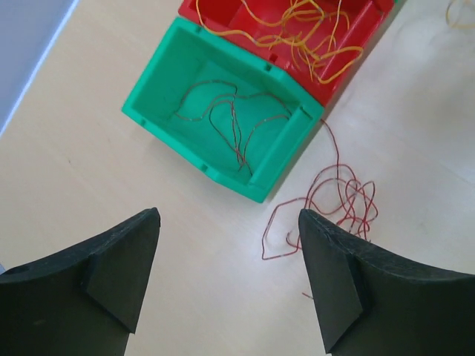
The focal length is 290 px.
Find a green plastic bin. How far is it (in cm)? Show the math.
Position in the image: (190, 55)
Endpoints: (150, 60), (292, 155)
Apparent size = √((292 - 150)² + (155 - 60)²) = 171 px
True size ≈ 18.2 cm
Depth = focal length × true size / apparent size = 290 × 18.2 / 171 = 30.9 cm
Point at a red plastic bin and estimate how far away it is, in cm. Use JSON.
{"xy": [223, 15], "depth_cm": 34.5}
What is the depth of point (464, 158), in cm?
28.0
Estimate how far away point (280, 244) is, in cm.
33.2
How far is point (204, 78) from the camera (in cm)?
37.2
